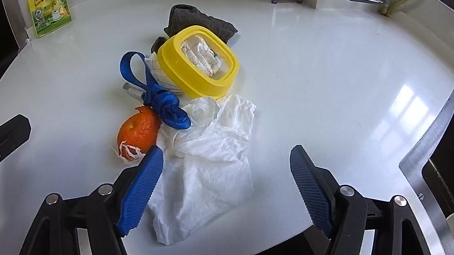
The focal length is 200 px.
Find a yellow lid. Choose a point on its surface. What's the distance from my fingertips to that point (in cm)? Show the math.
Where the fingertips would meet: pixel (228, 157), depth ≈ 12.9 cm
Yellow lid: pixel (174, 63), depth ≈ 15.0 cm
Forward = object depth - fingertip depth = 15.0 - 12.9 = 2.1 cm
Right of the fingertips ≈ -4.0 cm
Down from the fingertips ≈ -6.6 cm
Straight-line distance = √(forward² + right² + down²) = √(2.1² + (-4.0)² + (-6.6)²) = 8.0 cm
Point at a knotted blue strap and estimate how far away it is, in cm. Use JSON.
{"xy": [163, 101], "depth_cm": 14.1}
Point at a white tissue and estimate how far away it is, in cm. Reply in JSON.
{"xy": [205, 178], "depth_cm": 11.3}
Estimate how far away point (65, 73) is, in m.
0.226
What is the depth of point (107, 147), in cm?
14.4
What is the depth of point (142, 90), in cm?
17.5
